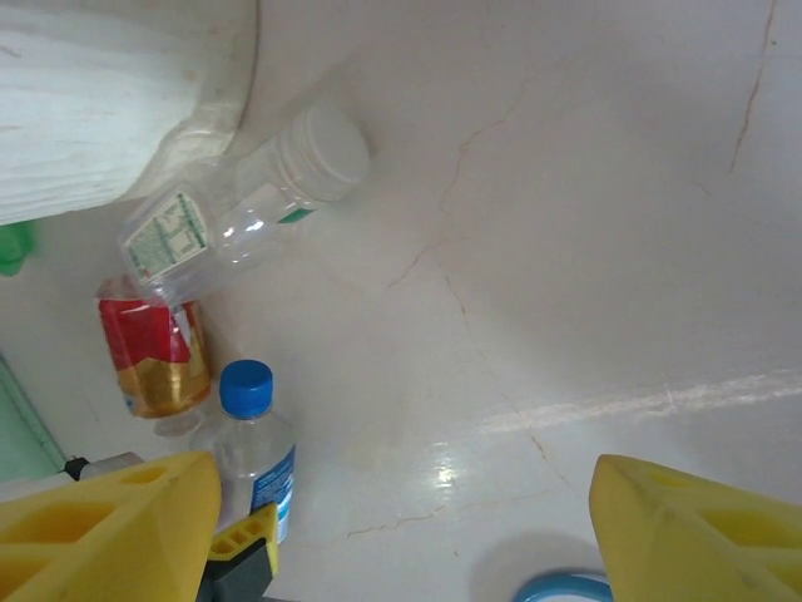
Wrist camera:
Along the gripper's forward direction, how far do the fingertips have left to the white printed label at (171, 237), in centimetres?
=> About 17.2 centimetres, forward only.
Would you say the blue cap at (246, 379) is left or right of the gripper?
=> Left!
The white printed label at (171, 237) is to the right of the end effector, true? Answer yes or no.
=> no
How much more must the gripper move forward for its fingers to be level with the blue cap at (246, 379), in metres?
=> Approximately 0.167 metres.
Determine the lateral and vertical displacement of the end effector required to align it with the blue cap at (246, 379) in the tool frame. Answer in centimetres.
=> You'd move 9.2 centimetres to the left and 9.8 centimetres down.
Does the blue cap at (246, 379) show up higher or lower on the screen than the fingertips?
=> The blue cap at (246, 379) is higher in the photo.
